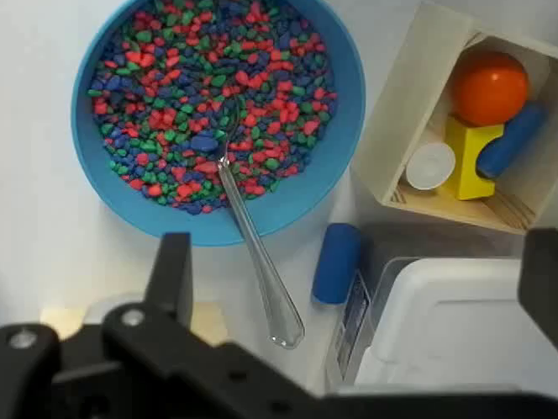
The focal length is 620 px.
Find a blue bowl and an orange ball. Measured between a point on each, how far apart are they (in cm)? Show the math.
Blue bowl: at (286, 204), depth ≈ 41.5 cm
Orange ball: at (487, 74), depth ≈ 42.4 cm
Offset across the image ≈ 16.5 cm
Depth offset = 42.4 - 41.5 = 0.9 cm
Straight-line distance = √(offset across the image² + depth offset²) = √(16.5² + 0.9²) = 16.5 cm
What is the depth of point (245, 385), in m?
0.089
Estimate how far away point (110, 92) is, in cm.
36.6
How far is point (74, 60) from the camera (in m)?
0.400
